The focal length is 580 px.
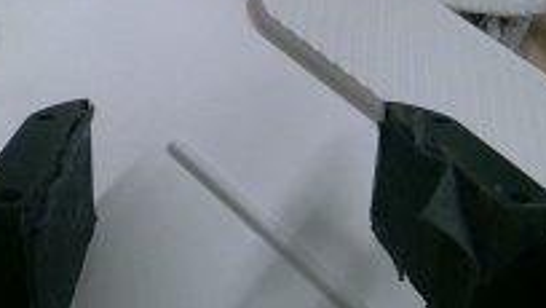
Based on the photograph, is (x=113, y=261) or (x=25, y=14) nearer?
(x=113, y=261)

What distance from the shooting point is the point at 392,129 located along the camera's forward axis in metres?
0.094

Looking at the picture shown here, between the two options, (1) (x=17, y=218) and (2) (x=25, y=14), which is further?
(2) (x=25, y=14)

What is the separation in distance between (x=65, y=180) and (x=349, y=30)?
9.5 cm

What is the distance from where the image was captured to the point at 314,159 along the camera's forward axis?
123 millimetres

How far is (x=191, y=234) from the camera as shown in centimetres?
10.4

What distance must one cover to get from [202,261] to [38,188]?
41 millimetres

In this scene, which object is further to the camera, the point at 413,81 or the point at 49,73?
the point at 413,81

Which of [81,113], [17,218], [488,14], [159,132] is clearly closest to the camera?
[17,218]

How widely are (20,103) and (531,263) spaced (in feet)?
0.301

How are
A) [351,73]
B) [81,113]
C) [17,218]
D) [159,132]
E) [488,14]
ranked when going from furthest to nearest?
1. [488,14]
2. [351,73]
3. [159,132]
4. [81,113]
5. [17,218]

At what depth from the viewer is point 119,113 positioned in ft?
0.379

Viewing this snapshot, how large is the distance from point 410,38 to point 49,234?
0.371ft

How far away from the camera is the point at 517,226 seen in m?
0.073

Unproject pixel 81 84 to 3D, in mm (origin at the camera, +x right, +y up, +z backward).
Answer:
(-40, 15, -117)

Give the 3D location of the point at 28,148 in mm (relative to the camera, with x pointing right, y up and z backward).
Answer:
(-34, 1, -76)

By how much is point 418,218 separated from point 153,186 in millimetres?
47

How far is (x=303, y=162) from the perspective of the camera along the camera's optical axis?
123 mm

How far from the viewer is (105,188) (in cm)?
10.4

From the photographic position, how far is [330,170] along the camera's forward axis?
4.83 inches

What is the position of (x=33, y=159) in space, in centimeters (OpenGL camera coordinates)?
(-3.1, -0.1, -7.3)

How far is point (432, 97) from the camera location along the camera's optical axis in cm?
13.9
